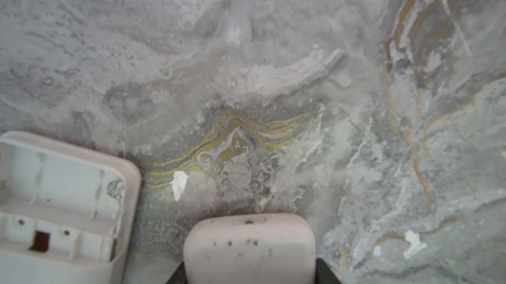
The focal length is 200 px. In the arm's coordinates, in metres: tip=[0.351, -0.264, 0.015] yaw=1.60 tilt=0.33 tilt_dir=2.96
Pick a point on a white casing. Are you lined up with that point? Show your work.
White casing: at (62, 190)
Where the gripper would land: (249, 273)
Offset right in the image ≈ -0.074 m
Offset up in the image ≈ 0.040 m
Image right, in the arm's axes = (cos(yaw), sin(yaw)) = (cos(1.60), sin(1.60)) = (-0.029, 1.000)
Image up, in the arm's axes = (-sin(yaw), cos(yaw)) = (-1.000, -0.029)
Move = offset right × image right + offset up × image up = -0.074 × (-0.029, 1.000) + 0.040 × (-1.000, -0.029) = (-0.038, -0.075) m
Goal = tip + move = (0.351, -0.264) + (-0.038, -0.075) = (0.313, -0.339) m
Distance to move = √((-0.038)² + (-0.075)²) = 0.084 m
Lined up (within 0.02 m)? 0.084 ≥ 0.02, so no
